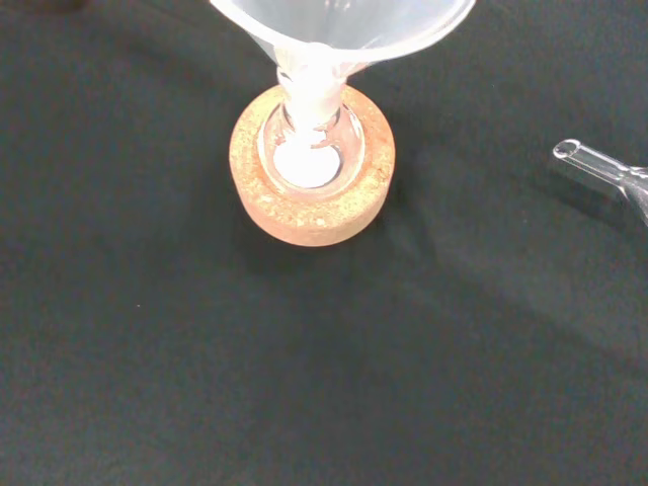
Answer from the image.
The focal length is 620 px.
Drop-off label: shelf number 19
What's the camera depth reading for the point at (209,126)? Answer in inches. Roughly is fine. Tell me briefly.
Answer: Depth: 13in.
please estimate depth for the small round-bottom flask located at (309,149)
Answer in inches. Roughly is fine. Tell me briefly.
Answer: Roughly 11in.
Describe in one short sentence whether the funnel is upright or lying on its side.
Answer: The funnel is upright, with its wide end facing up.
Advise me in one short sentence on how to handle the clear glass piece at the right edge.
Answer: Grip it gently, because thin glass can break easily.
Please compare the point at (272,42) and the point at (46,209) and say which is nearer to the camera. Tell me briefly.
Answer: It's the point at (272,42).
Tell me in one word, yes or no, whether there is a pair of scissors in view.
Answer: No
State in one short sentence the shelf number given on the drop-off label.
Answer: The shelf number is 19.
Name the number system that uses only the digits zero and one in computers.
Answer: The binary system
